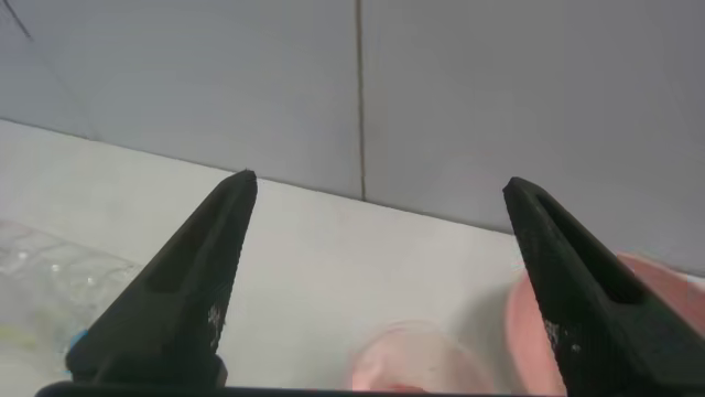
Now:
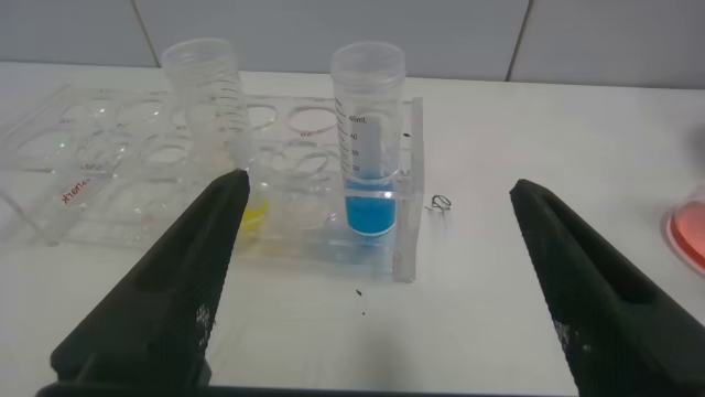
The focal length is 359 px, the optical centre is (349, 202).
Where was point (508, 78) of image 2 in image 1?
[363, 197]
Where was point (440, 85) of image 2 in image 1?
[296, 197]
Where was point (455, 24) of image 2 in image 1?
[302, 150]
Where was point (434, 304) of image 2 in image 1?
out of view
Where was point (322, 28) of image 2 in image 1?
[203, 136]
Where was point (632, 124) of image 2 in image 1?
[437, 270]
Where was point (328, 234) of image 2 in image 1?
hidden
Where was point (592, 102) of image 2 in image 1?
[420, 235]
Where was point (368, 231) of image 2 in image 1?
hidden
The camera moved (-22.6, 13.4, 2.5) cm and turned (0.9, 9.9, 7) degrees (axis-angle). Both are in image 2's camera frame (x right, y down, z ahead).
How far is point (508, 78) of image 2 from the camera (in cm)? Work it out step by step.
In image 1: (363, 197)
Lens distortion: small
With the camera's turn undone = (363, 197) rotated by (-0.9, -9.9, -7) degrees = (300, 205)
Parallax in x = 300 - 508 = -208 px
Pixels from centre = 300 - 349 = -49 px
Depth = (focal length * move right - pixels from centre * move ahead) / parallax = (359 * (-22.6) - (-49) * 2.5) / (-208) = (-8113.4 - (-122.5)) / (-208) = -7990.9 / (-208) = 38.4 cm
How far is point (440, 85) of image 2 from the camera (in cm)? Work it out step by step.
In image 1: (296, 197)
Lens distortion: small
With the camera's turn undone = (296, 197) rotated by (-0.9, -9.9, -7) degrees = (231, 213)
Parallax in x = 231 - 440 = -209 px
Pixels from centre = 231 - 349 = -118 px
Depth = (focal length * move right - pixels from centre * move ahead) / parallax = (359 * (-22.6) - (-118) * 2.5) / (-209) = (-8113.4 - (-295)) / (-209) = -7818.4 / (-209) = 37.4 cm
